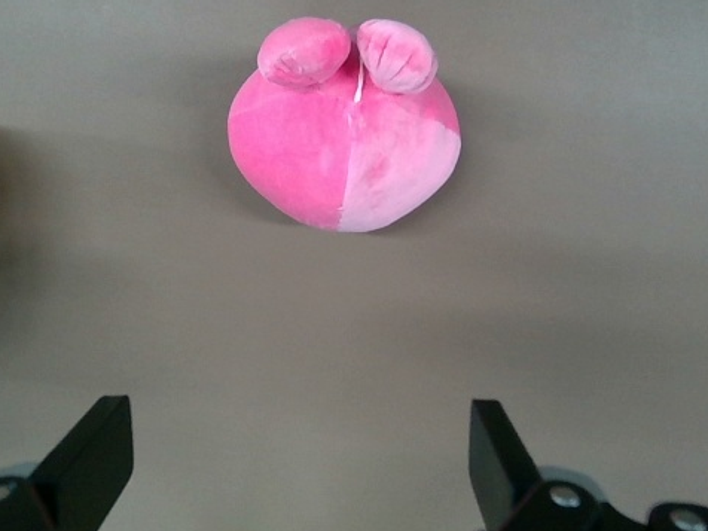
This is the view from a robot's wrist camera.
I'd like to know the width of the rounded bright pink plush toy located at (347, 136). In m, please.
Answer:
0.181 m
